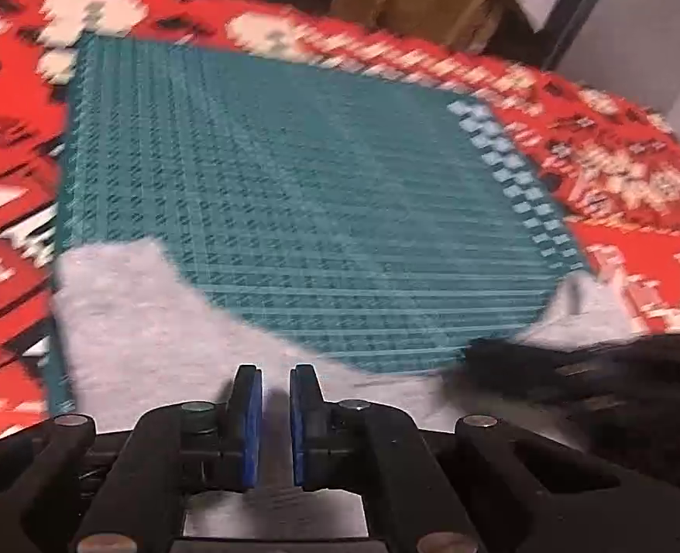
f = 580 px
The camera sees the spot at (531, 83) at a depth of 51.5 centimetres.
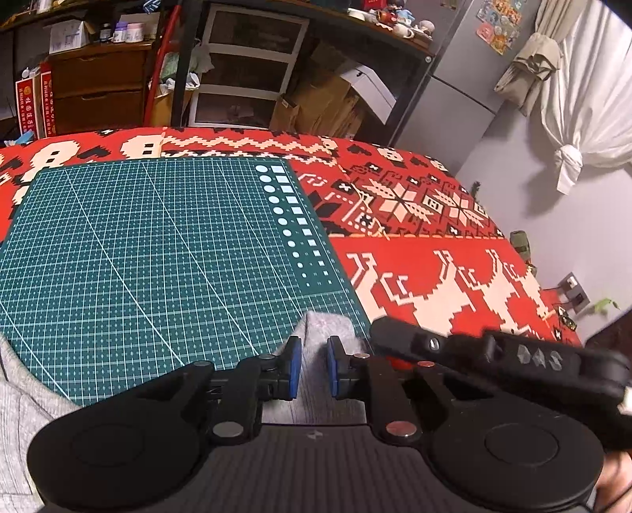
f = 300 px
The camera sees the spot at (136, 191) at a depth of 22.9 centimetres.
